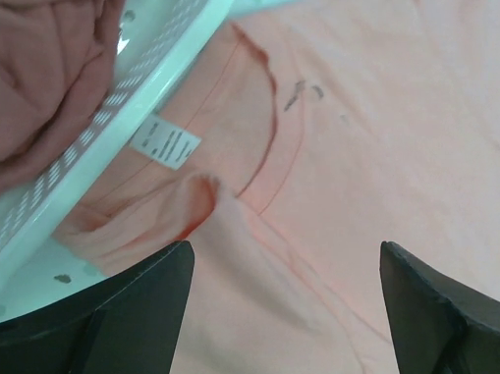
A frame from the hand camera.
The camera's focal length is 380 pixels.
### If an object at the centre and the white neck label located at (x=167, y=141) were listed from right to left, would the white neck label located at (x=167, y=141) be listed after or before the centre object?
after

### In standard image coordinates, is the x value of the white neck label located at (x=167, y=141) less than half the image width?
yes

